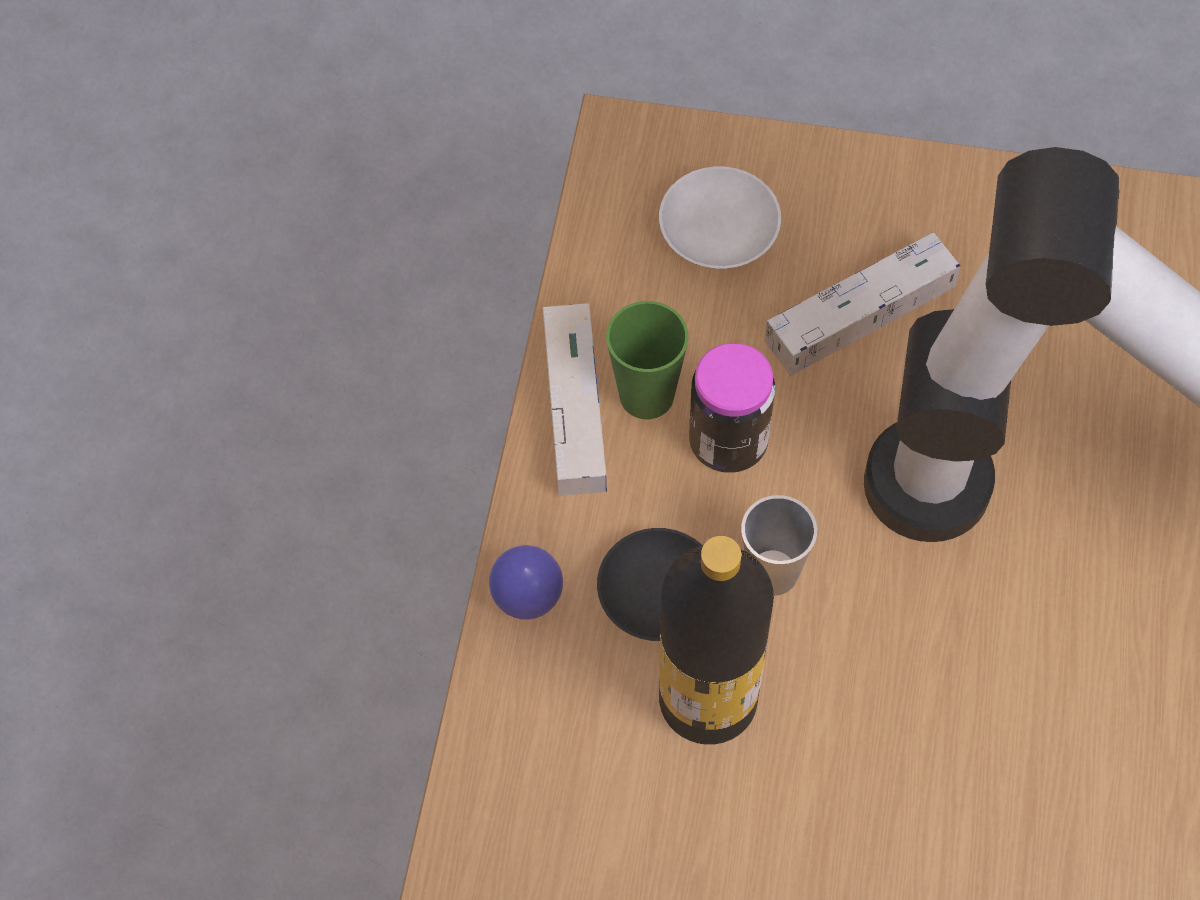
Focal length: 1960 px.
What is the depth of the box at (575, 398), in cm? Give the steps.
Actual size ≈ 4.4 cm
Edges: (551, 401), (598, 397)
Size in pixels = √((598 - 551)² + (401 - 397)²) = 47 px
Depth = focal length × actual size / size in pixels = 1960 × 4.4 / 47 = 183.5 cm
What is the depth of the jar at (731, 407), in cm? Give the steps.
Actual size ≈ 7.3 cm
Edges: (690, 405), (772, 409)
Size in pixels = √((772 - 690)² + (409 - 405)²) = 82 px
Depth = focal length × actual size / size in pixels = 1960 × 7.3 / 82 = 174.5 cm
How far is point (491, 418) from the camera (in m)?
2.79
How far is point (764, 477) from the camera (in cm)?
184.4
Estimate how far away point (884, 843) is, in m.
1.68
